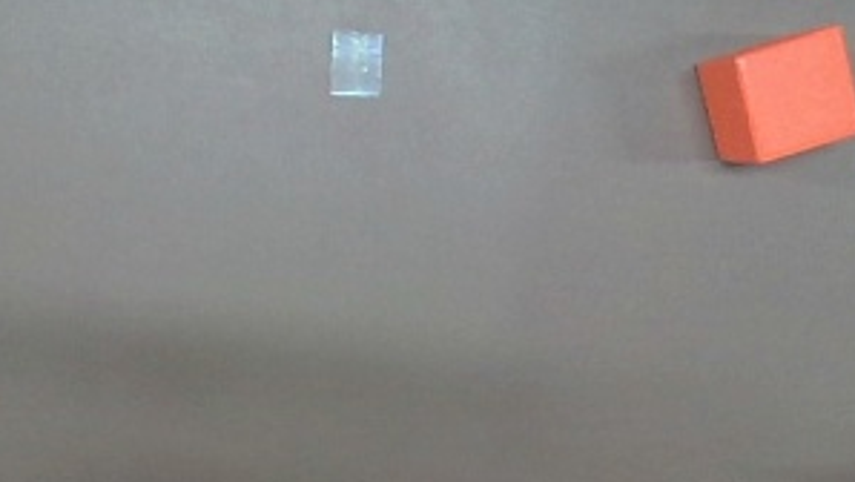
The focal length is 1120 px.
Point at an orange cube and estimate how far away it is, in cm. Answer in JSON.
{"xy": [776, 98], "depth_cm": 49.1}
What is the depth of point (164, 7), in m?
0.526
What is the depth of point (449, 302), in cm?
55.1
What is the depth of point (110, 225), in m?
0.543
